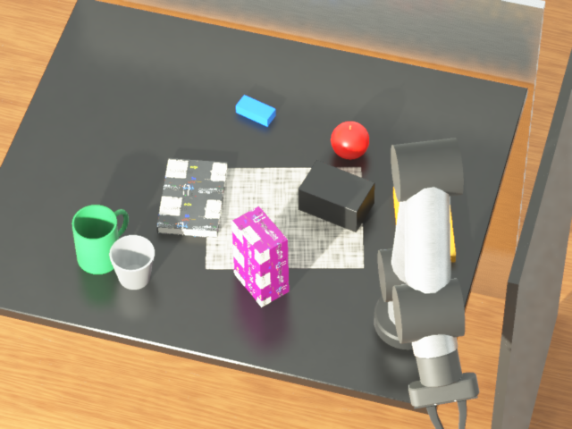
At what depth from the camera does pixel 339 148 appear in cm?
447.6

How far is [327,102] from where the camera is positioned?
4609mm

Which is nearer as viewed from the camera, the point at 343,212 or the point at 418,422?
the point at 343,212

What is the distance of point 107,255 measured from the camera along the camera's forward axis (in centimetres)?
431.2

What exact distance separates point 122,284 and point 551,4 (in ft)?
6.424

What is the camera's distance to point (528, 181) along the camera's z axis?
548.9 cm

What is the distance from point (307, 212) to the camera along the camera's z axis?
14.531 ft

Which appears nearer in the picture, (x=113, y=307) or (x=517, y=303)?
(x=517, y=303)

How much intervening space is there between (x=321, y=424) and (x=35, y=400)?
66.4cm

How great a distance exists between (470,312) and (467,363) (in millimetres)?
145

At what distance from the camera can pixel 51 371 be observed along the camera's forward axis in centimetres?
517.1

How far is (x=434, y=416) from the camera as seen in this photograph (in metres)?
3.779

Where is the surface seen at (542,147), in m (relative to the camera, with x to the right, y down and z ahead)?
(0.644, -0.169, 5.556)

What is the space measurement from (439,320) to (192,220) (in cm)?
84.6

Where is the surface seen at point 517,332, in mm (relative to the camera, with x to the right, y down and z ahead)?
(418, 214, 3996)

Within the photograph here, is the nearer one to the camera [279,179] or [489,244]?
[279,179]

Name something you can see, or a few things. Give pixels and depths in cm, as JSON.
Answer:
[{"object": "box", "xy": [260, 256], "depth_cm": 416.4}, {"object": "block", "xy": [256, 110], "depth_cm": 457.0}]

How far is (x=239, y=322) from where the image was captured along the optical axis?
427.7 cm
